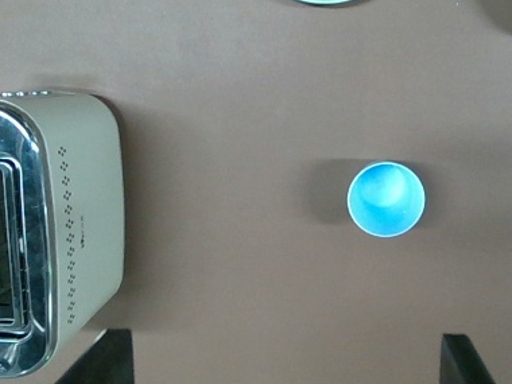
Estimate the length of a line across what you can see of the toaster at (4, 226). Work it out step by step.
Real span ≈ 25.7 cm
Edges: (4, 93), (4, 376)
Span in the image = 376 - 93 = 283 px
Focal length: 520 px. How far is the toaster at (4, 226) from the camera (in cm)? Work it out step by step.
Depth = focal length × real span / span in the image = 520 × 25.7 / 283 = 47.2 cm
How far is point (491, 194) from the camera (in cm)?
60.7
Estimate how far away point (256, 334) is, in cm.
64.2
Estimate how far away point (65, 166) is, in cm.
46.6
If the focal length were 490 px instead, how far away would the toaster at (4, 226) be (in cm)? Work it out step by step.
Depth = focal length × real span / span in the image = 490 × 25.7 / 283 = 44.5 cm
